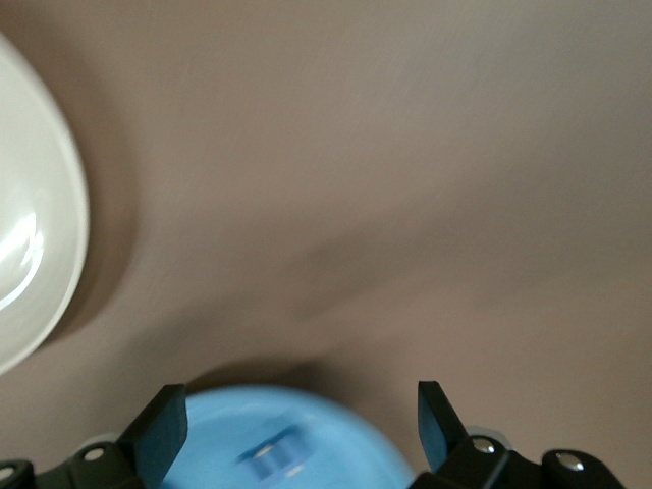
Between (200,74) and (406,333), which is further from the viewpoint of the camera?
(406,333)

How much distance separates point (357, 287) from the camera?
0.223 meters

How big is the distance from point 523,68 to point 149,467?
0.777 ft

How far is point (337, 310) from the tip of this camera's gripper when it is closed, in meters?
0.068

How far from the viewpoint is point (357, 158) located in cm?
20.9

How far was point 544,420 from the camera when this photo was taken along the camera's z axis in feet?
0.801

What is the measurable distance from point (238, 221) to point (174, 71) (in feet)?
0.269

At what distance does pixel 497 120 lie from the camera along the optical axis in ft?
0.680

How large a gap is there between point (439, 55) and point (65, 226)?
20.8cm

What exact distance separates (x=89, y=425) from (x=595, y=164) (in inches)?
12.93

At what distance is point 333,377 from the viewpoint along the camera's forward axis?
0.234 meters

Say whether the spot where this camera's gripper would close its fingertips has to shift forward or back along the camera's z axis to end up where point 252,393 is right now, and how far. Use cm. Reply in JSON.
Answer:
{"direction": "forward", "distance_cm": 4.6}

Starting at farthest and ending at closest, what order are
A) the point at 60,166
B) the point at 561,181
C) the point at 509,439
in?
the point at 509,439, the point at 561,181, the point at 60,166

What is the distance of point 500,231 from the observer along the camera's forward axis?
219mm

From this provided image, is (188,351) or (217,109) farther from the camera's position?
(188,351)

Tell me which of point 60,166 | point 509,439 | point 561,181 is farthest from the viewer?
point 509,439

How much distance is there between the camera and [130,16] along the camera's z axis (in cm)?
19.2

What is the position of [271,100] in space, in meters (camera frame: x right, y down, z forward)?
(-0.029, -0.075, 0.202)

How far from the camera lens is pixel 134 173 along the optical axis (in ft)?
0.680

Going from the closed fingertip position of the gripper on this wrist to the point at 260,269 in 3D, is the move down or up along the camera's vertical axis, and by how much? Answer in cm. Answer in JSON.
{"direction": "up", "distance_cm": 4.7}

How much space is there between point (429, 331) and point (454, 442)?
121 mm

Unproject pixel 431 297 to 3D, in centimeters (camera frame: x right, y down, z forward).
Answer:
(5.9, 3.0, 22.6)

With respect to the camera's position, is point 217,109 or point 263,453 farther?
point 263,453

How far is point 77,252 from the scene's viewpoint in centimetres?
19.5

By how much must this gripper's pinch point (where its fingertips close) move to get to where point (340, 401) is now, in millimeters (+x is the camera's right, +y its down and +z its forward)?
(18, 34, 74)

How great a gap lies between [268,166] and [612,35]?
7.46 inches

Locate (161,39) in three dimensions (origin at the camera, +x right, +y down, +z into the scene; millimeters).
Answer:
(-83, -103, 195)
